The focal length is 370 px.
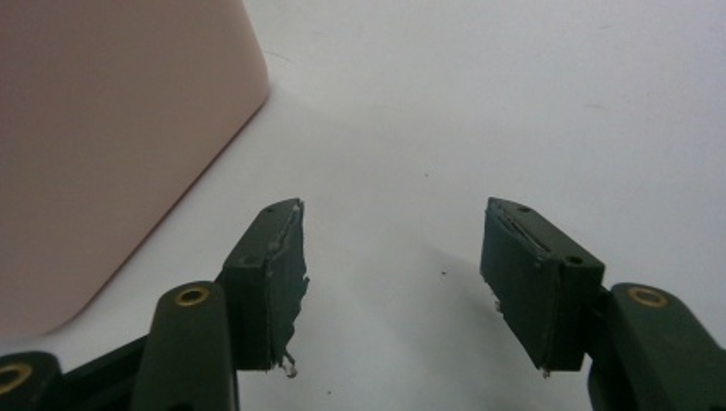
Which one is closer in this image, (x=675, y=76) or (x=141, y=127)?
(x=141, y=127)

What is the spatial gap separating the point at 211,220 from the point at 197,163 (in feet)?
0.082

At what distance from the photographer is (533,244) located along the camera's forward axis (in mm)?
76

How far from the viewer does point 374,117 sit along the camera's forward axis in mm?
164

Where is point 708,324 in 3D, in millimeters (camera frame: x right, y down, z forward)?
(96, 33, 103)

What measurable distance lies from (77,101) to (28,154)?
0.019 meters

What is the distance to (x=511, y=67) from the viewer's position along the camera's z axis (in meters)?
0.168

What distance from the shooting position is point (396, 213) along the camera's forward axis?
5.37 inches

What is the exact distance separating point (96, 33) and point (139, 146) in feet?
0.120

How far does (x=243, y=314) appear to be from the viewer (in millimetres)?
70

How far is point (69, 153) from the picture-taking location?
10.9 cm

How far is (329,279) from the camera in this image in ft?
0.414

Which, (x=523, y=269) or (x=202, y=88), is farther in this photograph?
(x=202, y=88)

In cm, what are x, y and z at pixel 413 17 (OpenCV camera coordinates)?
(2.8, -10.1, 19.9)

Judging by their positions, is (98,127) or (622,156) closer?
(98,127)

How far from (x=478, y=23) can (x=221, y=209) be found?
15.5 cm

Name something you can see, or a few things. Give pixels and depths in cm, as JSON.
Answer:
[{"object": "box wall", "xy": [112, 129], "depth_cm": 11.7}]

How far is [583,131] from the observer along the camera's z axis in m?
0.144
